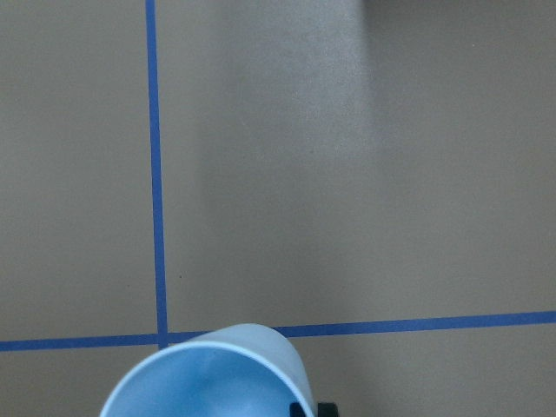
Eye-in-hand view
> Could you check which is nearer to the camera, the spot at 95,202 or the spot at 508,195?
the spot at 508,195
> Has the spot at 229,280 got more than 90 centimetres of space between it and the camera? Answer yes or no.
no
> Estimate depth: the spot at 284,195. Roughly is fine. Don't use digits.
thirty-eight centimetres
> At what distance from the camera does the spot at 324,255 appear? Roughly is fine. Don't use digits.
thirty-seven centimetres
> Which sits in front relative to the camera, the spot at 43,188 or the spot at 502,151?
the spot at 502,151
> What's the as-the-crow-flies distance from the spot at 324,255 to the spot at 229,280? Roughly is fine. Don't use digits.
nine centimetres
